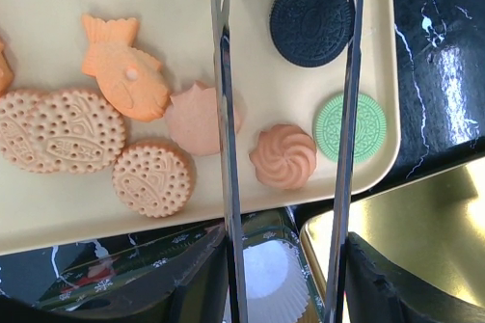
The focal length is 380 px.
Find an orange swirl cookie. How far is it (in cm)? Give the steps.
Position in the image: (282, 157)
Edges: (250, 157), (315, 157)
Size in the image = 315 - 250 = 65 px
Real size ≈ 4.0 cm
Depth = focal length × real size / size in the image = 380 × 4.0 / 65 = 23.4 cm
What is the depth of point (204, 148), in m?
0.22
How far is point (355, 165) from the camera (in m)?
0.24
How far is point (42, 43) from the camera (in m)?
0.21
